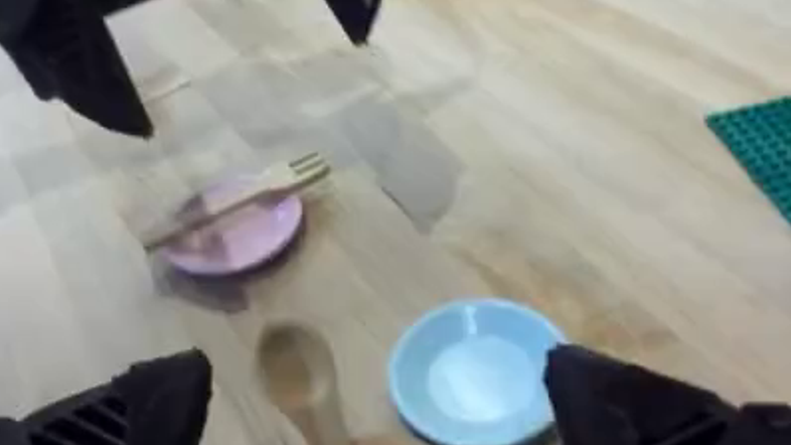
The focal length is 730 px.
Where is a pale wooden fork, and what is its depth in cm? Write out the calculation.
Location: (297, 173)
Edges: (141, 241), (324, 162)
Apparent span = sqrt((324 - 141)^2 + (241 - 162)^2) = 199 px
Actual span: about 11.2 cm
Distance from the camera = focal length * actual span / apparent span = 730 * 11.2 / 199 = 41.1 cm
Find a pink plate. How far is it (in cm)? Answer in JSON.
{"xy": [221, 251], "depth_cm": 39.7}
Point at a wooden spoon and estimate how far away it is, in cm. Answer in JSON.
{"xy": [297, 362], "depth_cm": 23.0}
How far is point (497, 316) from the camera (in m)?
0.331
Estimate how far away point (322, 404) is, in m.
0.229
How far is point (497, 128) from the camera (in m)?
0.439
